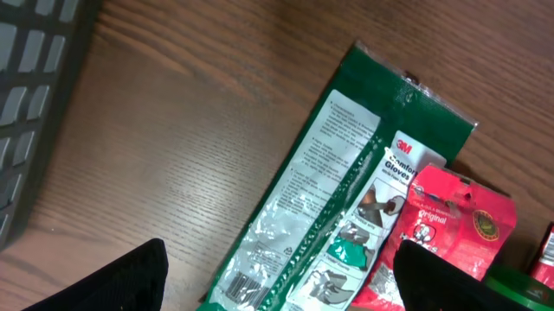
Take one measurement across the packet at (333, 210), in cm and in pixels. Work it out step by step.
Physical size ≈ 12.0 cm
Edges: (276, 174), (382, 241)
Size in the image = sqrt((382 - 276)^2 + (241 - 174)^2) = 125 px
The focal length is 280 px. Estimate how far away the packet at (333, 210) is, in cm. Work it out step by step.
Distance from the camera = focal length * physical size / size in the image = 280 * 12.0 / 125 = 26.9 cm
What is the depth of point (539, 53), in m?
0.25
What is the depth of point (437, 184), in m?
0.25
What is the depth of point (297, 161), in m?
0.26
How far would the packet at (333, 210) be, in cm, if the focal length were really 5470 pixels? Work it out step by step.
Distance from the camera = focal length * physical size / size in the image = 5470 * 12.0 / 125 = 525.1 cm
